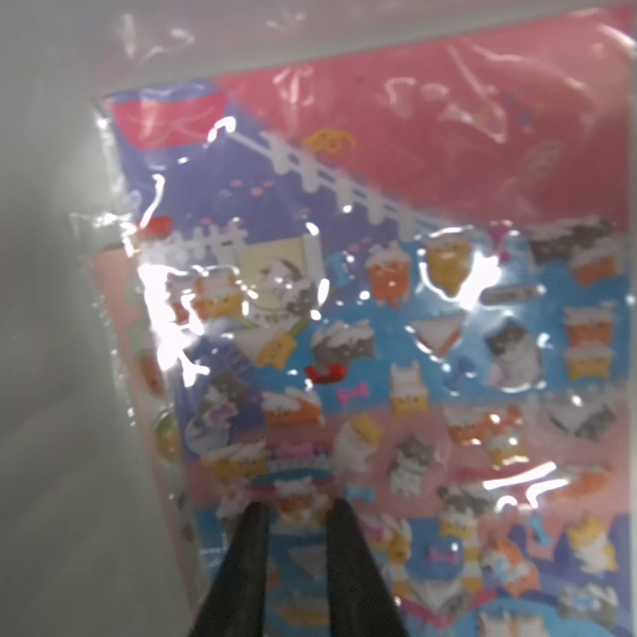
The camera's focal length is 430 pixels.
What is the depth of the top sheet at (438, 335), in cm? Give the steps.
Real span: about 10.4 cm
Edge pixels: (149, 335), (629, 335)
Apparent span = 629 - 149 = 480 px
Distance from the camera = focal length * real span / apparent span = 430 * 10.4 / 480 = 9.3 cm
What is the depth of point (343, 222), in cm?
8.8
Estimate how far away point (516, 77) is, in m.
0.080
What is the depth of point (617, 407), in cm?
9.4
